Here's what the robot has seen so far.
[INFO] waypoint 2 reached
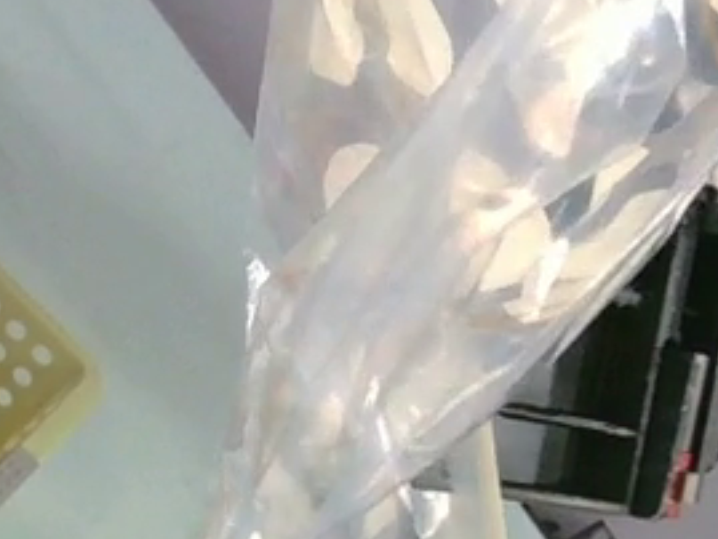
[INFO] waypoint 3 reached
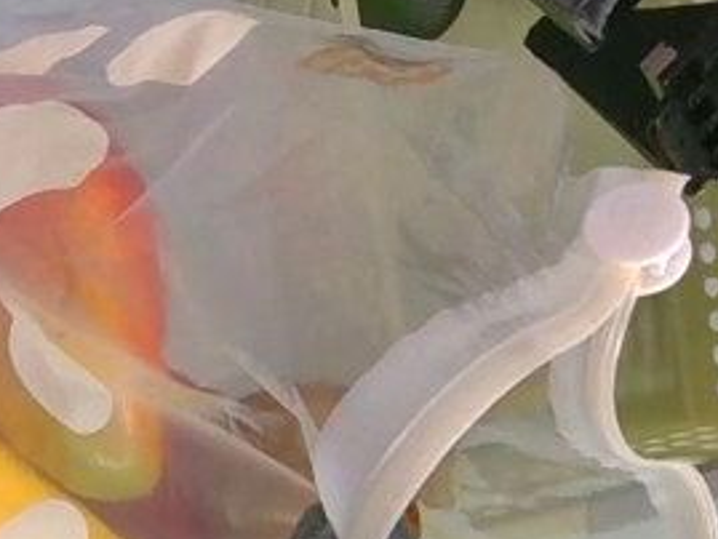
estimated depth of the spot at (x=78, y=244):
0.197m
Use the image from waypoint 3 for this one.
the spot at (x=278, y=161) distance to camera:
0.193m
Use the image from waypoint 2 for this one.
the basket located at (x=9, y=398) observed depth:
0.488m
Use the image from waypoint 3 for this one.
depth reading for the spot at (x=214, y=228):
0.191m
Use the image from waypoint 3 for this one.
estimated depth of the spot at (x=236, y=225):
0.191m
